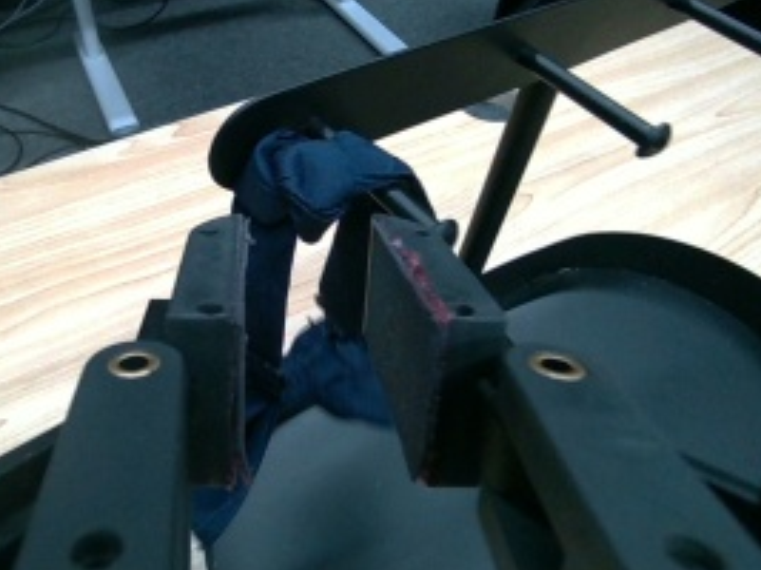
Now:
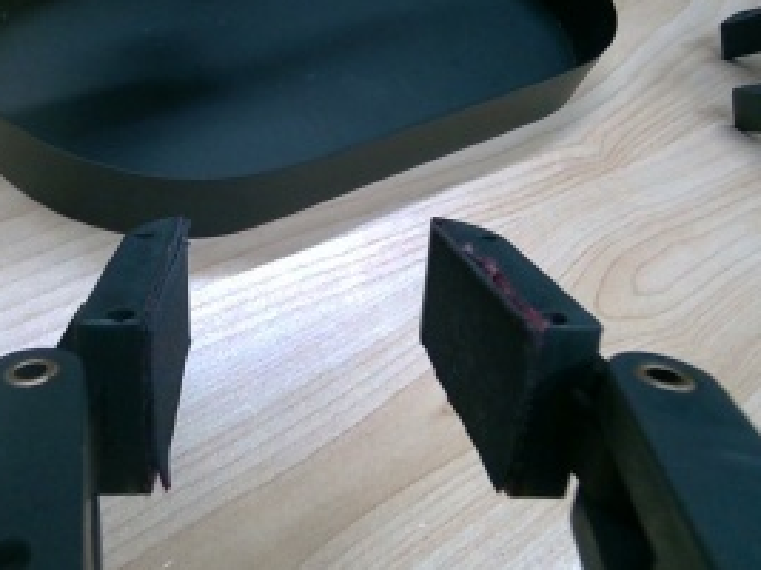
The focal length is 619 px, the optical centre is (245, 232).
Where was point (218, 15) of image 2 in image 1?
hidden
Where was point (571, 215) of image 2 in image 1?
out of view
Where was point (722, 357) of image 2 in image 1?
out of view
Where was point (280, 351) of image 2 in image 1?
out of view
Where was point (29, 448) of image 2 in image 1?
on the gripper
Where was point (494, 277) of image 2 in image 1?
on the gripper
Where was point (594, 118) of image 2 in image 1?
out of view
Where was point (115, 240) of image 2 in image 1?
out of view
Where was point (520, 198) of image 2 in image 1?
out of view
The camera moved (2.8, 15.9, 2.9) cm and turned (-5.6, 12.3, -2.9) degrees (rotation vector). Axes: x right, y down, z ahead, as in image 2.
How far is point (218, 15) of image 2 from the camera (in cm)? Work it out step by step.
Same point in image 1: hidden, so can't triangulate
Estimated depth ≈ 27.2 cm
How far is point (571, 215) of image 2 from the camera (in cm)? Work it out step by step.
Same point in image 1: out of view, so can't triangulate
Estimated depth ≈ 23.9 cm
